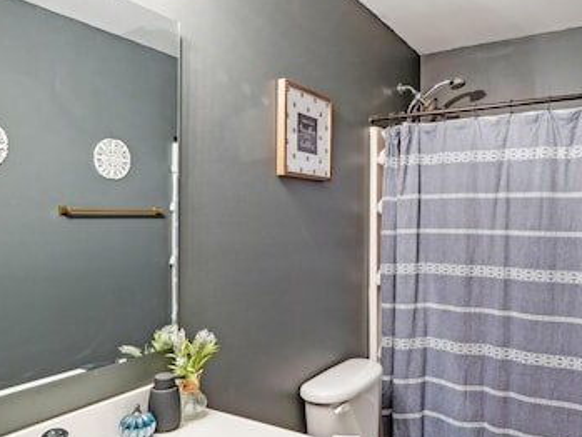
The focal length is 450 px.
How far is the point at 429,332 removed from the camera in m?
2.15

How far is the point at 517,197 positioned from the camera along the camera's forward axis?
6.46ft

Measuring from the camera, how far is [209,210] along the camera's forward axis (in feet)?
4.72

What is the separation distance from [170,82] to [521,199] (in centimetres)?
155

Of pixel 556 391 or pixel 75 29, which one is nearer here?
pixel 75 29

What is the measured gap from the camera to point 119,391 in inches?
46.2

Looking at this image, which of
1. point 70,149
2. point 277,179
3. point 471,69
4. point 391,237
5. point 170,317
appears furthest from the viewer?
point 471,69

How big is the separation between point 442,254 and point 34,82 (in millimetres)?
1762

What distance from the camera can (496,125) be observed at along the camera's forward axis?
2029 millimetres

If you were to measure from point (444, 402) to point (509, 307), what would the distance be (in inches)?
22.1

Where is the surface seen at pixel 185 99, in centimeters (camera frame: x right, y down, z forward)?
(-30, -35, 136)

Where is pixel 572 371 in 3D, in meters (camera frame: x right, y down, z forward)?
(1.21, 0.65, 1.82)

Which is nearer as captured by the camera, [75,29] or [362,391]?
[75,29]

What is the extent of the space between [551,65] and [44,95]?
2.56 meters

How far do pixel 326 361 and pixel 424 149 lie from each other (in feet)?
3.70

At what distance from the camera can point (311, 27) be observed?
190 cm

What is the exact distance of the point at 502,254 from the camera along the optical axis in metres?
1.99

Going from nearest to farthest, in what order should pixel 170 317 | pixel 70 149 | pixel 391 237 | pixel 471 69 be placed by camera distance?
pixel 70 149
pixel 170 317
pixel 391 237
pixel 471 69

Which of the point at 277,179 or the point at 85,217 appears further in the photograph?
the point at 277,179

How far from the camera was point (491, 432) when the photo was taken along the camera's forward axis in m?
1.98

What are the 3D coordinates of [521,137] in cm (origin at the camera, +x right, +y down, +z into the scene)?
(105, -36, 197)

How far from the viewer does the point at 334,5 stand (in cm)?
205

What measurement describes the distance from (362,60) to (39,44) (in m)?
1.59
